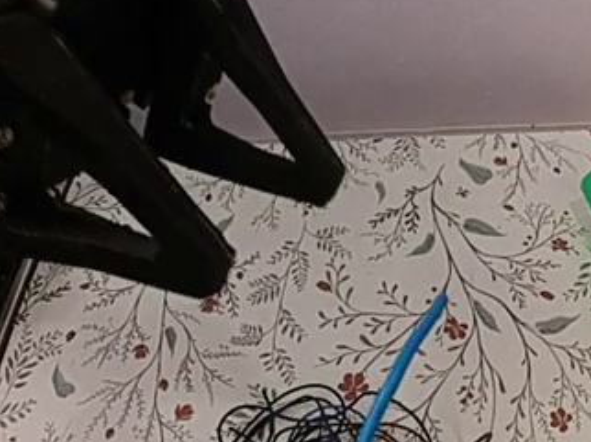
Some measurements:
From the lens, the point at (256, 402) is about 37.2 cm away.
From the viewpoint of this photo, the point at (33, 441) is 36.6 cm away.
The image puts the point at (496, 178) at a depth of 47.7 cm.
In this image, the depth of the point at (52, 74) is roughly 13.0 cm.
